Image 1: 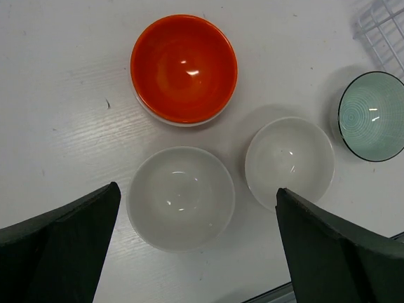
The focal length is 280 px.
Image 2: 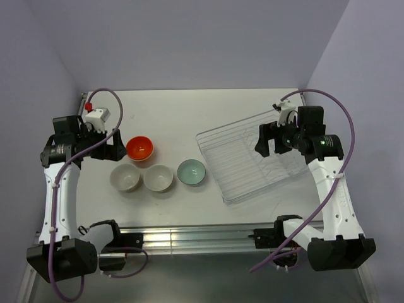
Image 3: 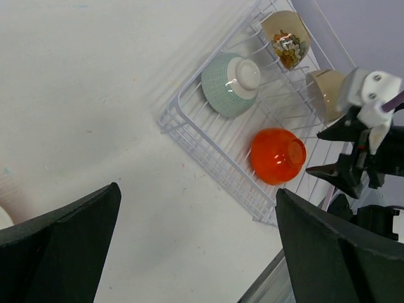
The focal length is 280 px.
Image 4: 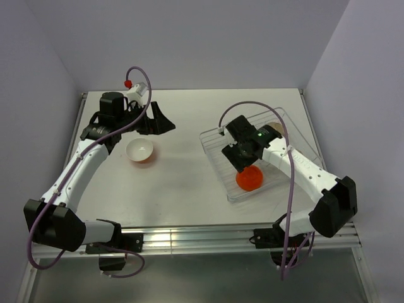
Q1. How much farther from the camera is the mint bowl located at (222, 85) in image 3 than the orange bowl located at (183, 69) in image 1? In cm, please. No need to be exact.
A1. 12 cm

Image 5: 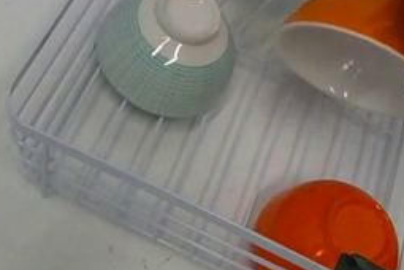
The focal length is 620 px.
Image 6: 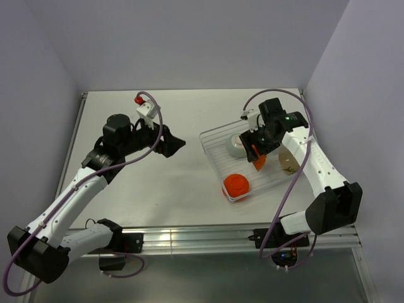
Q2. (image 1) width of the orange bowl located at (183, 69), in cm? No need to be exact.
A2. 11 cm

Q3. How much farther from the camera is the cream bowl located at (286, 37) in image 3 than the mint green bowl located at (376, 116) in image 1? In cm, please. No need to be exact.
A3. 9 cm

